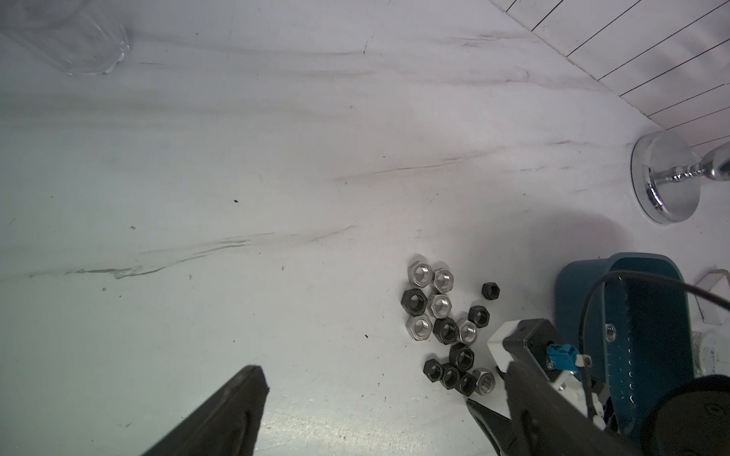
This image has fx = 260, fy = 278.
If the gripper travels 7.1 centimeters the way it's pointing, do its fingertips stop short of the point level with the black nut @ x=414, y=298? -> Yes
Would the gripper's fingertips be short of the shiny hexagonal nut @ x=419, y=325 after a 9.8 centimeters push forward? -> Yes
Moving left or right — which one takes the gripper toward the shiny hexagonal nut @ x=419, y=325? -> Right
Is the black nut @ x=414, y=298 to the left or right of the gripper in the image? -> Right
